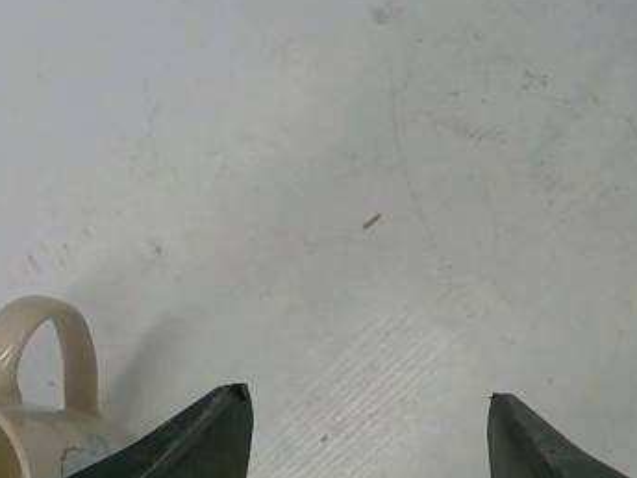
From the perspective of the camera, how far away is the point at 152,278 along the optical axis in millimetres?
424

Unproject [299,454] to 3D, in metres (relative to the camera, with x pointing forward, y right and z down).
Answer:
(0.383, -0.010, 0.115)

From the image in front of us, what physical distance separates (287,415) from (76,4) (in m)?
0.29

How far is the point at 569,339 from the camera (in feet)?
1.24

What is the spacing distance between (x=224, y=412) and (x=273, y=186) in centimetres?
30.6

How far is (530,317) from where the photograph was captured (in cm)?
38.4

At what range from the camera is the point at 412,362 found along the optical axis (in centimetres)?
38.7

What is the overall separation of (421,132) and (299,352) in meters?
0.14

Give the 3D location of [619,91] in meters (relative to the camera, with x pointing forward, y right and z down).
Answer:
(0.412, 0.172, -0.084)

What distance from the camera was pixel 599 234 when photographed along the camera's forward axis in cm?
39.1

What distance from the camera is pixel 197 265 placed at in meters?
0.42

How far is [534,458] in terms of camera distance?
0.10 meters

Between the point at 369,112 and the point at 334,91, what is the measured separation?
25 millimetres

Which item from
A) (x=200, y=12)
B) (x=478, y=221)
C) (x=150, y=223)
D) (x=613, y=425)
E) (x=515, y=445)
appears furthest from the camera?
(x=200, y=12)

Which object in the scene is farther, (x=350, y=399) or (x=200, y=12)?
(x=200, y=12)

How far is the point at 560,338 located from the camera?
1.241 ft

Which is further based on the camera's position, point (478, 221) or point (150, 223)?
point (150, 223)

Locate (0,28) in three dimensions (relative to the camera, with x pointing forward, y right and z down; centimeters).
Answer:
(48.6, -19.5, -12.8)

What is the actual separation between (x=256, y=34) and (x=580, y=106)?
0.20m

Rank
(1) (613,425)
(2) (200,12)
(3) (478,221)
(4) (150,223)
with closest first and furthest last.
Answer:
1. (1) (613,425)
2. (3) (478,221)
3. (4) (150,223)
4. (2) (200,12)

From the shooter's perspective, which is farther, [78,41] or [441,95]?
[78,41]

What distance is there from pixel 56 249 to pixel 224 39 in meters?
0.16

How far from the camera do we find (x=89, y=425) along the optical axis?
347 mm
